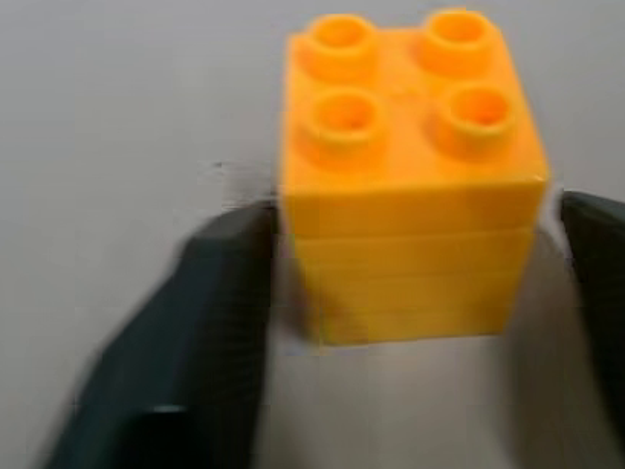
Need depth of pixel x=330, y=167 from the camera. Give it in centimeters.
Roughly 7.4 centimeters from the viewpoint.
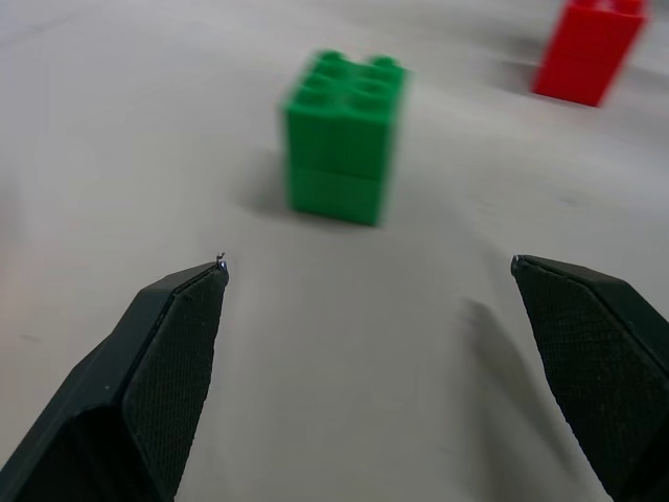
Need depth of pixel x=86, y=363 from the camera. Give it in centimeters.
Roughly 6.1 centimeters from the viewpoint.
